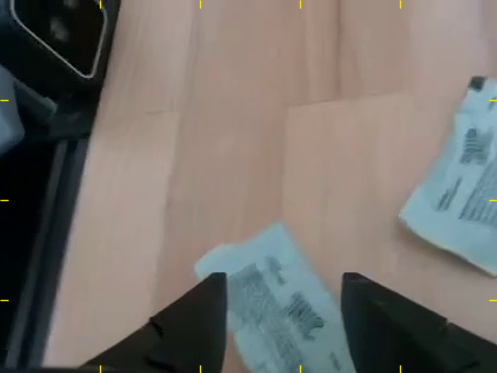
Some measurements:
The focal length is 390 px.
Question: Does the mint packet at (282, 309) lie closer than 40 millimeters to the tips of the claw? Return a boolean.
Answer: true

